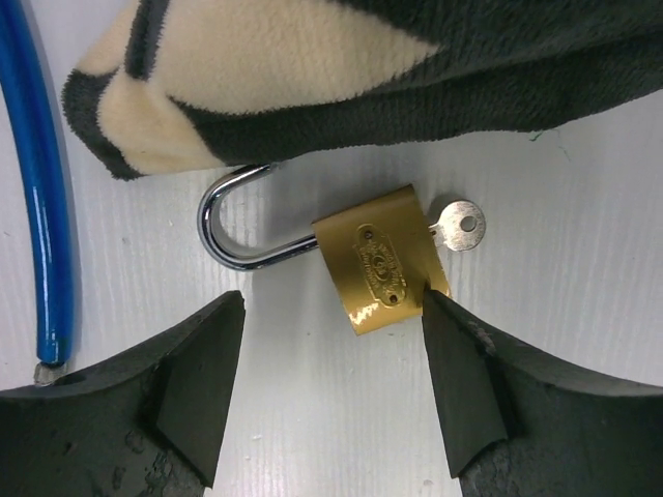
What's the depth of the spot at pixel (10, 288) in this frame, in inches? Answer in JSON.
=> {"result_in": 6.6}
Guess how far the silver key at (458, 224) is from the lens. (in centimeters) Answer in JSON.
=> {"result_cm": 15.4}
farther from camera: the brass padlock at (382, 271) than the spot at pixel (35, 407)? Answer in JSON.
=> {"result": true}
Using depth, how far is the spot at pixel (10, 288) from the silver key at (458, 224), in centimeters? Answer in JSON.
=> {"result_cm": 18.5}
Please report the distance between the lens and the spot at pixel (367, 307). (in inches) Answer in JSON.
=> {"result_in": 5.9}
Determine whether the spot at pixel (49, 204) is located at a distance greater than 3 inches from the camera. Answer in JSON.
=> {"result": true}
